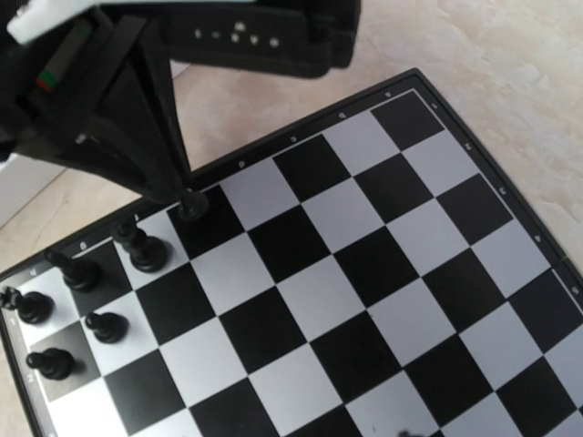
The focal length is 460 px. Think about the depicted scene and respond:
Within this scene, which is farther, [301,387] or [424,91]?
[424,91]

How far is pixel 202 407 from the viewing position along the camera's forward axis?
0.200 meters

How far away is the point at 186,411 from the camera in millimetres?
200

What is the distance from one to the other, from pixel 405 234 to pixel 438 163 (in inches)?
1.84

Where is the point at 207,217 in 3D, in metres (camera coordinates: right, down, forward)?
(-0.041, -0.001, 0.237)

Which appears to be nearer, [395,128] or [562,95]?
[395,128]

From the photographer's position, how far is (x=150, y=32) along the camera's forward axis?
157 millimetres

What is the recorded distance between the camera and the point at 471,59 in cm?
29.4

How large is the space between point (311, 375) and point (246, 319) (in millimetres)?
40

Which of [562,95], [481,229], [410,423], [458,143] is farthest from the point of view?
[562,95]

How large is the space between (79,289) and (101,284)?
0.011 meters

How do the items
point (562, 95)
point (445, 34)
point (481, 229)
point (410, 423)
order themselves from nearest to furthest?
point (410, 423), point (481, 229), point (562, 95), point (445, 34)

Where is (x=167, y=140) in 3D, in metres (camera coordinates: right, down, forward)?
(-0.051, -0.033, 0.193)

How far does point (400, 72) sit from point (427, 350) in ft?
0.584

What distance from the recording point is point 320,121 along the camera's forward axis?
25.8 cm

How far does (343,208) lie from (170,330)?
0.105 m

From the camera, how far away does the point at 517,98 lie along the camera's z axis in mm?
280

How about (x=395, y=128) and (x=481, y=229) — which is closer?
(x=481, y=229)

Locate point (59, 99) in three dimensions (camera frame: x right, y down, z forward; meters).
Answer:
(-0.064, -0.034, 0.122)

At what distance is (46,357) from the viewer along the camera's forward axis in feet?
0.644

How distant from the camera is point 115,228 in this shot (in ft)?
0.642

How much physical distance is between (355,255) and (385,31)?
0.563ft

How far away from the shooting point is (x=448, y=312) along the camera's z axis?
0.699 feet
